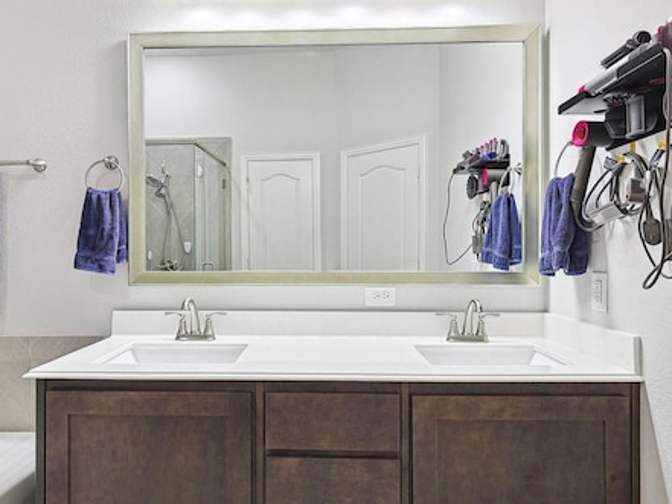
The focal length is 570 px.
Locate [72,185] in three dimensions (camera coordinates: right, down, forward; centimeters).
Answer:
(-99, -25, 207)

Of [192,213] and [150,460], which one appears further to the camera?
[192,213]

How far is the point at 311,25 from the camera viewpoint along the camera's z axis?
6.90ft

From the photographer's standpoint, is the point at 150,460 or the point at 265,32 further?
the point at 265,32

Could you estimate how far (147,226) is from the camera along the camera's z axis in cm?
207

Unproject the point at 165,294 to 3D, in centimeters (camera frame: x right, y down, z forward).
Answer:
(-64, 16, 208)

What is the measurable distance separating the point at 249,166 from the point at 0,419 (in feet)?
4.31

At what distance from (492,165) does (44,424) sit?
1658 mm

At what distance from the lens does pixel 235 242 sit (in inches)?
81.1

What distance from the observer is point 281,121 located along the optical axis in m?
2.06

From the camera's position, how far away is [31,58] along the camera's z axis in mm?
2051

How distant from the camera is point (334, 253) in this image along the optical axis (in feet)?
6.80

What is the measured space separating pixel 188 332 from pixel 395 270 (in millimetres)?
778

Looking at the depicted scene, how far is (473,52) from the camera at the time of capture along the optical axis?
208 centimetres

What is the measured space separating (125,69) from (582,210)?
64.9 inches

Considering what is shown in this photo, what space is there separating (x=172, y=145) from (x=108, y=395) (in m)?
0.97

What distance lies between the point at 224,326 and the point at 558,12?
1603 mm

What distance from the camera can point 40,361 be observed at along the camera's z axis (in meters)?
2.05

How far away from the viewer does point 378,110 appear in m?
2.07

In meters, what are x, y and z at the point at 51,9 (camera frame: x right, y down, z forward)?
(-1.06, -0.90, 2.05)

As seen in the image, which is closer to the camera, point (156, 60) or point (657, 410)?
point (657, 410)
